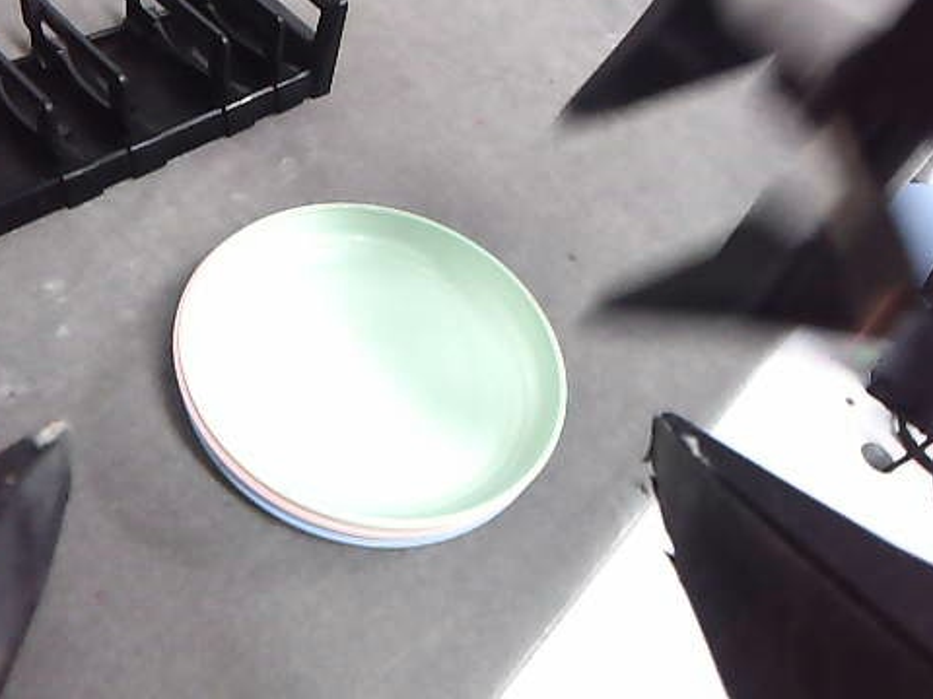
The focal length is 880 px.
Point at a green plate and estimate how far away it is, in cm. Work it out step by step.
Pixel: (372, 369)
Edge pixels: (177, 367), (562, 367)
Span in the image = 562 − 177 = 385 px
True span ≈ 20.8 cm
Distance from the camera = focal length × true span / span in the image = 880 × 20.8 / 385 = 47.5 cm
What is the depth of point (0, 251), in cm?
49.5
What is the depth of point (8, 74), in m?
0.489
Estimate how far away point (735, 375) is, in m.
0.547
